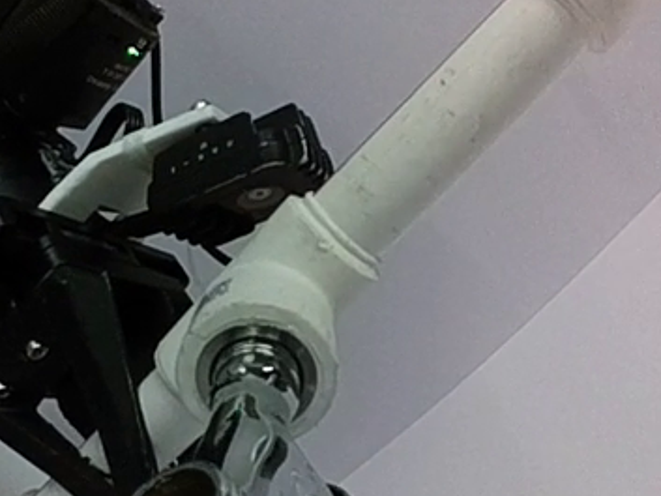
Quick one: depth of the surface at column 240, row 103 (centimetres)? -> Around 60.0 cm
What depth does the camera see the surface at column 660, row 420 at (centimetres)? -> Around 61.2 cm
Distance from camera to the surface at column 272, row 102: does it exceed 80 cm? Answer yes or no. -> No
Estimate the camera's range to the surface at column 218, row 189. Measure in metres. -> Around 0.181 m
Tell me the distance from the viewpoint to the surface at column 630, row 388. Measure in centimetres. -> Around 66.4 cm
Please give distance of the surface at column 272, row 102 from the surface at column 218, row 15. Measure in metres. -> Around 0.098 m
